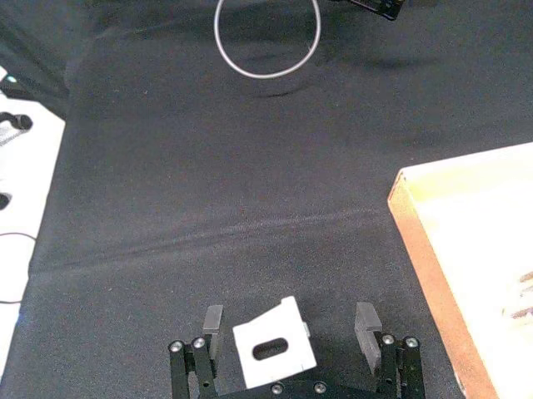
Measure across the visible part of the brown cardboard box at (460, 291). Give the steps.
Real size ~ 12.9 cm
Edge pixels: (460, 157), (460, 381)
Size in pixels = 381 - 157 = 224 px
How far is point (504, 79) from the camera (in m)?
0.285
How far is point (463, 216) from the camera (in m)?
0.225
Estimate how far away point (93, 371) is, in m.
0.199
